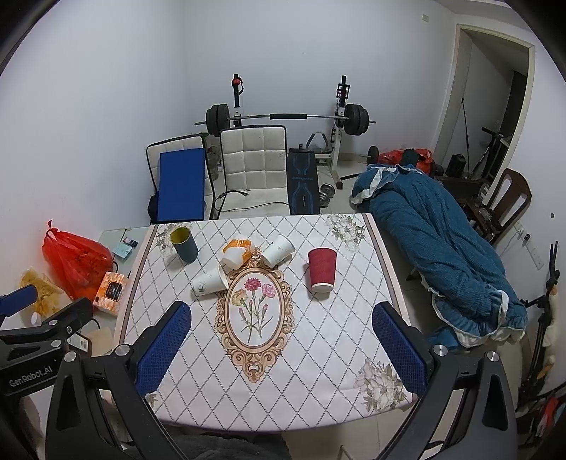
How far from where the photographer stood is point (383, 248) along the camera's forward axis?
713mm

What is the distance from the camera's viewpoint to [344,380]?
445 mm

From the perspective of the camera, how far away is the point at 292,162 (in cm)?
205.9

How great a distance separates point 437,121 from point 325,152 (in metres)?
1.615

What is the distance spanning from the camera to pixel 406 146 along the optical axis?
7.522 ft

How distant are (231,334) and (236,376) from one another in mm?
116

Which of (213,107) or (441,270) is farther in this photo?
(213,107)

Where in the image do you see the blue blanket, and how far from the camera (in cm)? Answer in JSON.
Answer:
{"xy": [442, 241], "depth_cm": 113.6}

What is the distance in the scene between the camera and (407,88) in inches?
65.71

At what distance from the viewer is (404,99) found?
179.2cm

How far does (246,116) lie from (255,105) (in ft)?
0.607

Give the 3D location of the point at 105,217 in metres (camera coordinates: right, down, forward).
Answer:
(-0.853, -0.109, 0.801)

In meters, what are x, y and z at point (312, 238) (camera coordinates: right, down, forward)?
(0.108, -0.003, 0.743)

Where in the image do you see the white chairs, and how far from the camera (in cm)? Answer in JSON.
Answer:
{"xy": [253, 159], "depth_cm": 129.3}

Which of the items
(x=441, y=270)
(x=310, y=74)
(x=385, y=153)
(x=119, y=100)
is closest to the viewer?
(x=119, y=100)

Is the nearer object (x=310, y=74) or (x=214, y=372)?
(x=214, y=372)

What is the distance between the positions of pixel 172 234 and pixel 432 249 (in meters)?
1.365

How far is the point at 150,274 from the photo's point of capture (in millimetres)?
644

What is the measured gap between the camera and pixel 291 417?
387 mm
